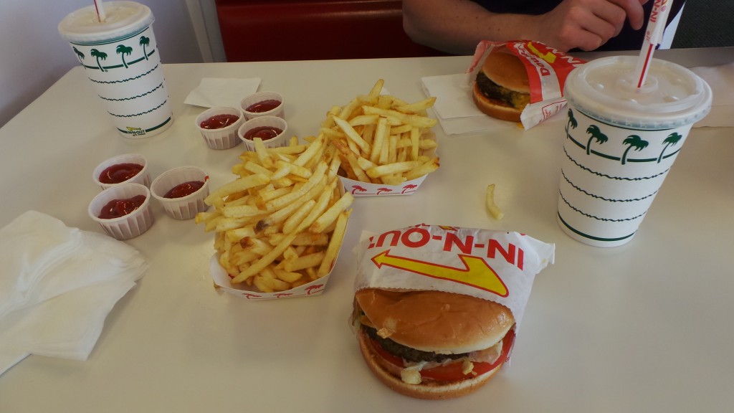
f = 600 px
Is the drink cup seen at (622, 143) small enough across to fit a 50 millimeters opening? Write 1 for yes and 0 for no.
0
Looking at the fries in white tray seen at (279, 220), how wide is it in millimetres?
I'd estimate 101 millimeters.
Determine whether the second burger in wrapper seen at (441, 304) is wider than 50 millimeters. Write 1 for yes and 0 for no.
1
Please identify which of the hamburger seen at (432, 340) and the fries in white tray seen at (279, 220) is nearest the camera.
The hamburger is closer.
